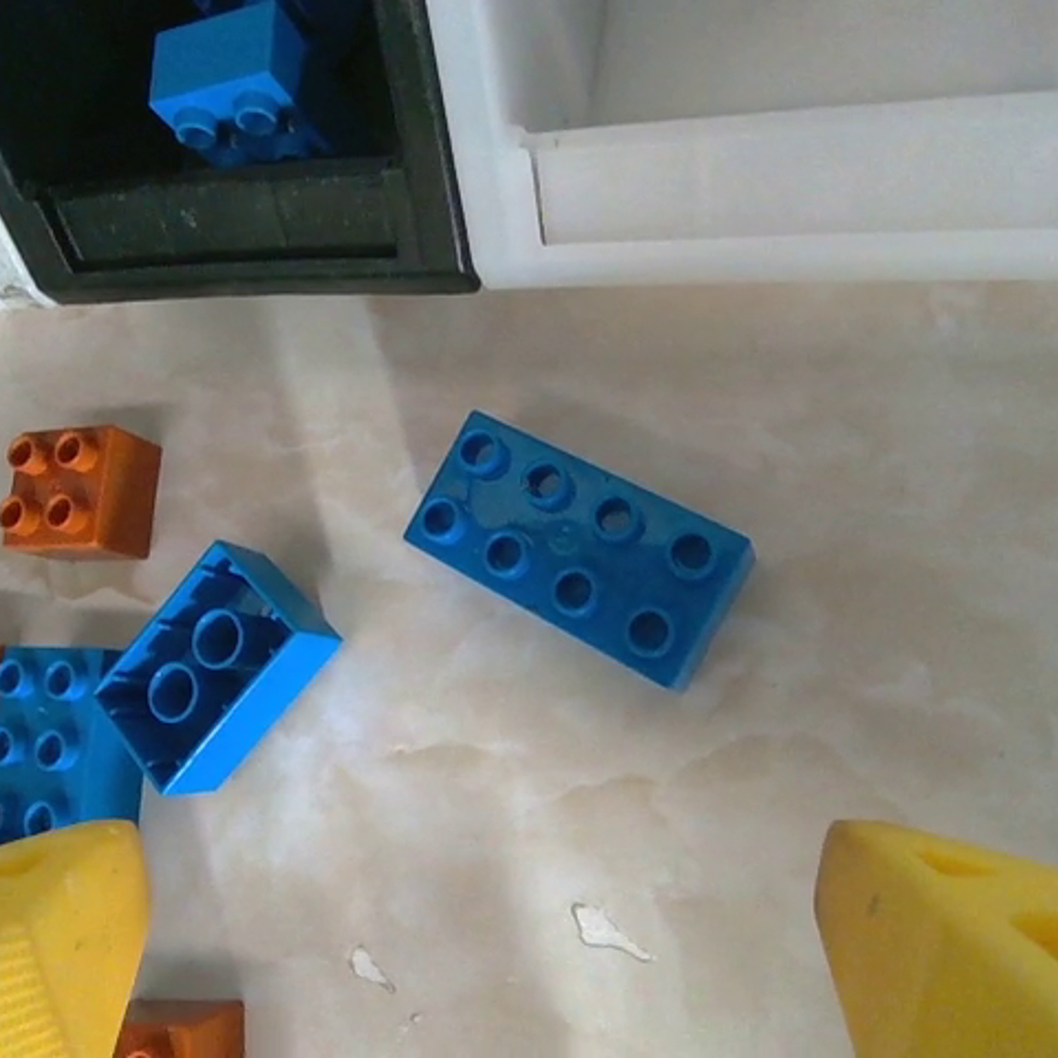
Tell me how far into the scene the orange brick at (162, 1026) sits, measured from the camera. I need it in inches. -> Looks like 7.0 in.
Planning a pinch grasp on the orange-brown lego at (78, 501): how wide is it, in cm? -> I'd put it at 3.6 cm.
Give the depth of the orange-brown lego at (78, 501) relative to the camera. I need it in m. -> It's about 0.213 m away.
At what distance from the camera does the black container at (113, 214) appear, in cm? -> Roughly 20.4 cm from the viewpoint.
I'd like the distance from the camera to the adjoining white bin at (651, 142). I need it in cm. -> Depth: 15.4 cm.
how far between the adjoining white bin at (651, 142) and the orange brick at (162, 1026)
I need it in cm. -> Around 19.9 cm, point to point.
